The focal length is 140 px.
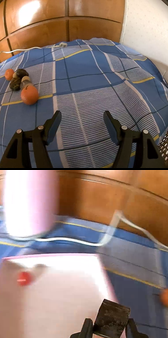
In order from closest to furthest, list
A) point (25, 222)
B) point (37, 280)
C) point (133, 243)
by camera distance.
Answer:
point (37, 280) < point (25, 222) < point (133, 243)

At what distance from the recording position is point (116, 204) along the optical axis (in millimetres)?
432

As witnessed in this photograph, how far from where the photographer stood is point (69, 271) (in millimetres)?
265

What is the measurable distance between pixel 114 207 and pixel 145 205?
0.104 metres

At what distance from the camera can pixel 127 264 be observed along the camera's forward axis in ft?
1.042

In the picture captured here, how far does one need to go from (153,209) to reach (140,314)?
34.8 centimetres

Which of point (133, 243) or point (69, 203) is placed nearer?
point (133, 243)

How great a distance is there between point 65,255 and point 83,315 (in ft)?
0.389

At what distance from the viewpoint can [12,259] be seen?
24.3 centimetres

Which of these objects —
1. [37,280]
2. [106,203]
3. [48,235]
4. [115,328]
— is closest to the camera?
[115,328]

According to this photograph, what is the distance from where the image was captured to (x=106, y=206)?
0.445 meters

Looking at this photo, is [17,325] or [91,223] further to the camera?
[91,223]

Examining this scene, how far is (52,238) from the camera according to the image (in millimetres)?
341

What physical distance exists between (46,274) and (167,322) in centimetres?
25.5

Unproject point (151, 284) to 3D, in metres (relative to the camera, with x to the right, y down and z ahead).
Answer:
(0.153, 0.066, 0.279)

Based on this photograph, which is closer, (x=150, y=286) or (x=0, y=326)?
(x=0, y=326)

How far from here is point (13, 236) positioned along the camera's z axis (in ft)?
1.088

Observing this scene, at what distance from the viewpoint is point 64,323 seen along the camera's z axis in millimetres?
180

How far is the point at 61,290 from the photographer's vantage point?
229 millimetres

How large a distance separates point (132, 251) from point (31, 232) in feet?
0.898

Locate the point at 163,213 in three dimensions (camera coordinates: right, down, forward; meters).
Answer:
(0.257, -0.153, 0.395)

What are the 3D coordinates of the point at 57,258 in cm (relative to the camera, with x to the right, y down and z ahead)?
(-5.2, 0.7, 26.2)

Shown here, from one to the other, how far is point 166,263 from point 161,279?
0.078m
